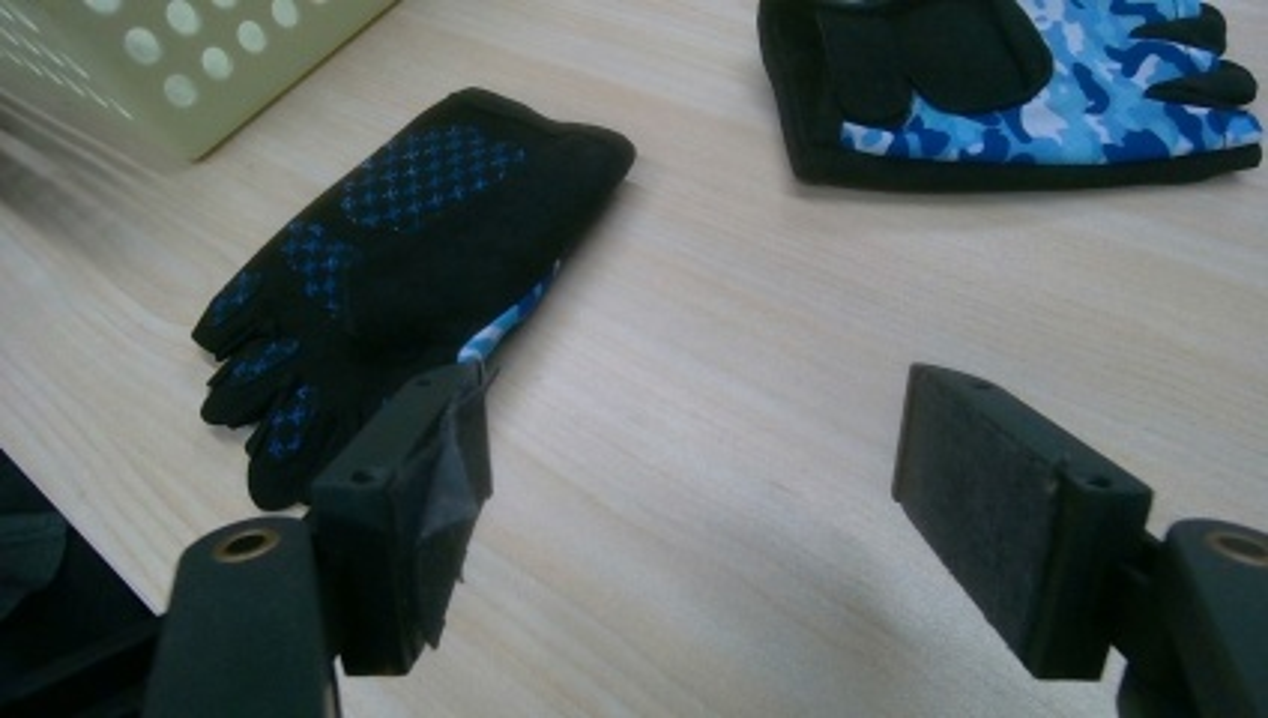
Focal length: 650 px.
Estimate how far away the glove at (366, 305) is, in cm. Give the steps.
Real size ~ 12.6 cm
Opposite edges: (220, 423), (594, 125)
Size in the image = sqrt((594 - 220)**2 + (423 - 125)**2) = 478 px
Depth = focal length * real size / size in the image = 650 * 12.6 / 478 = 17.1 cm
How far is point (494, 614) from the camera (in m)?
0.13
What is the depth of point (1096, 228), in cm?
15.9
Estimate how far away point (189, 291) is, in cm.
19.2
